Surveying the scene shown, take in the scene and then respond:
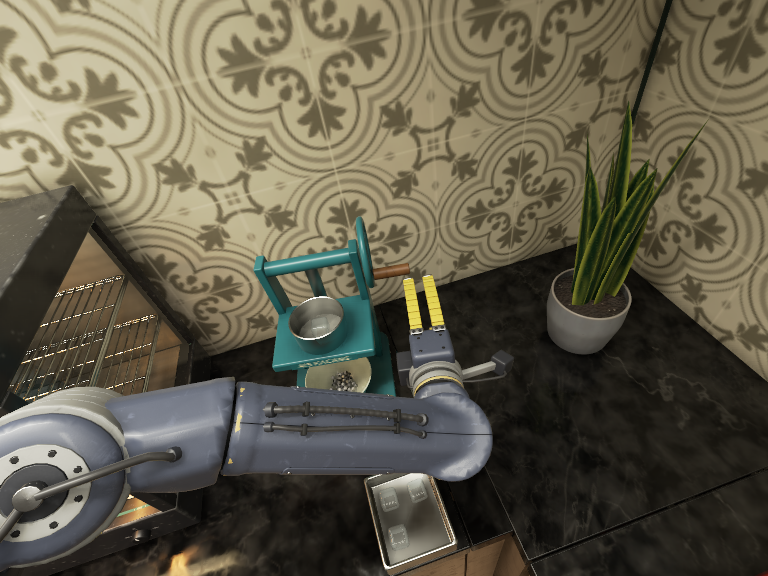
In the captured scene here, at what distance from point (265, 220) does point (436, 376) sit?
0.494 metres

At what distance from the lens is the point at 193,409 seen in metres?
0.299

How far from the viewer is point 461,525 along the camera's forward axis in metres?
0.635

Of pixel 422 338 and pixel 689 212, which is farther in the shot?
pixel 689 212

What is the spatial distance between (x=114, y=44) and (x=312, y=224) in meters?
0.408

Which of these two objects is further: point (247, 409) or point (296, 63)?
point (296, 63)

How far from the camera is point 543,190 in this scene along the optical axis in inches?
36.01

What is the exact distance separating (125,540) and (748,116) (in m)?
1.266

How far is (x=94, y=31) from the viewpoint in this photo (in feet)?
1.688

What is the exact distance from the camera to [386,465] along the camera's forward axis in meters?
0.362

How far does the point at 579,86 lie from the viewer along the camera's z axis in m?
0.763

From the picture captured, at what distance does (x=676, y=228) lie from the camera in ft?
2.701

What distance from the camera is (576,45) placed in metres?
0.707

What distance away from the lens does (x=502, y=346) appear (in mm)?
871

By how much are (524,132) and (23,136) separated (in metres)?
0.869

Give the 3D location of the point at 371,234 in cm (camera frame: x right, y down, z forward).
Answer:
(-2.8, -12.1, 86.1)

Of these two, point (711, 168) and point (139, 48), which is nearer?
point (139, 48)

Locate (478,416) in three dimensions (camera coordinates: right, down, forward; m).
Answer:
(0.100, 0.136, 0.403)

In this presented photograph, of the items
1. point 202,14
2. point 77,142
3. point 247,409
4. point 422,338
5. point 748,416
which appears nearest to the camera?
point 247,409

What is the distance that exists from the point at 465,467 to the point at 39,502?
334mm

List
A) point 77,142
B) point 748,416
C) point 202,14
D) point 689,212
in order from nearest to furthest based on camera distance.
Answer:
point 202,14 < point 77,142 < point 748,416 < point 689,212

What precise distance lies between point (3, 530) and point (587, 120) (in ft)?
3.362

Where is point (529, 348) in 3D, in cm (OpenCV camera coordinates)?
(32.7, 13.6, 85.7)
